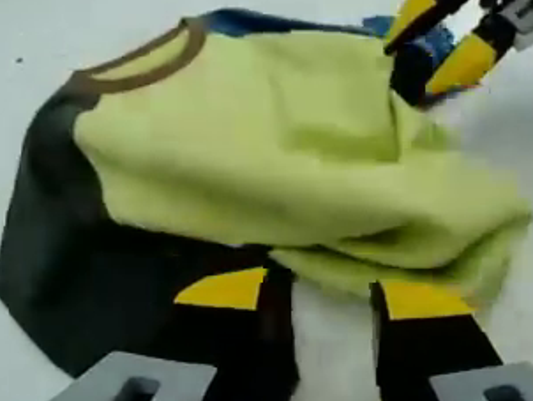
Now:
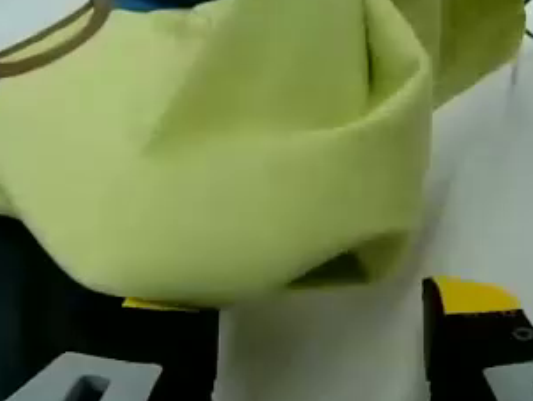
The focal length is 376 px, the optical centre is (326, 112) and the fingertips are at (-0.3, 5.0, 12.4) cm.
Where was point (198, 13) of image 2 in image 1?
[294, 39]
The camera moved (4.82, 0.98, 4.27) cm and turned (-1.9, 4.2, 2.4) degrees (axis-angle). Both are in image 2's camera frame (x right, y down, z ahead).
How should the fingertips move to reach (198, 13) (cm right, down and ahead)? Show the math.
In image 1: (294, 39)
Lens distortion: too large to triangulate
Estimated depth: about 27.6 cm
Right of the camera: about -10.1 cm
Down from the camera: about -7.8 cm
Offset = (right, down, depth) - fingertips = (-10.1, -7.8, 27.6) - (-0.3, 5.0, 12.4) = (-9.8, -12.8, 15.2) cm
Between the fingers? no
